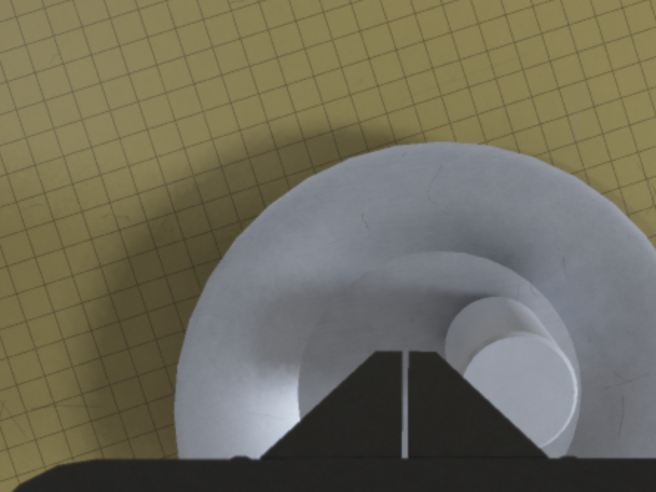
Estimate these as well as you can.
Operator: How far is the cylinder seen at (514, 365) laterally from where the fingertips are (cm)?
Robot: right by 2.9 centimetres
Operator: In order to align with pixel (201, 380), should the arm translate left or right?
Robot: left
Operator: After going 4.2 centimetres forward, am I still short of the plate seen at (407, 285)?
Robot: yes
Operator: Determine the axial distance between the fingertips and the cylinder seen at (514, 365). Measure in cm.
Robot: approx. 5.2 centimetres
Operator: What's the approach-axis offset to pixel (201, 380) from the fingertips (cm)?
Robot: approx. 8.1 centimetres
